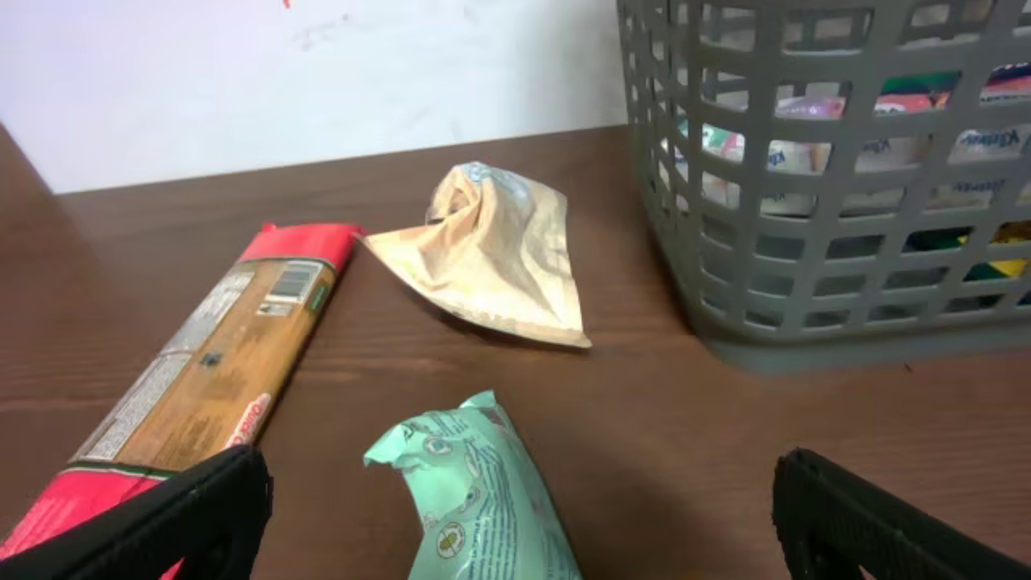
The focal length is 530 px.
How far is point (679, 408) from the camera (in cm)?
29.2
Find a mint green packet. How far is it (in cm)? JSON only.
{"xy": [456, 451], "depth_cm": 23.1}
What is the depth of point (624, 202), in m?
0.471
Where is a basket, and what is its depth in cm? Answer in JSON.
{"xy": [846, 256], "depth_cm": 24.1}
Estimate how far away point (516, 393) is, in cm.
31.3
